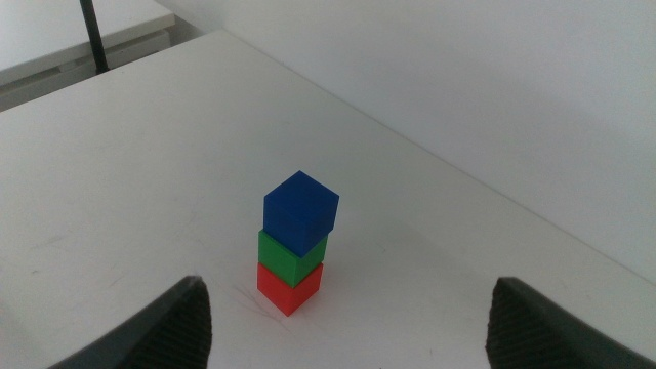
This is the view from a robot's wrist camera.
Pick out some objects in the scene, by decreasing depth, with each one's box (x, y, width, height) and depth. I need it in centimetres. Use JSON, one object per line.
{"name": "red cube", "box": [257, 262, 66, 54], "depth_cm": 49.1}
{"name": "green cube", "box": [258, 230, 69, 58], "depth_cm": 44.9}
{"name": "blue cube", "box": [263, 171, 76, 86], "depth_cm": 40.6}

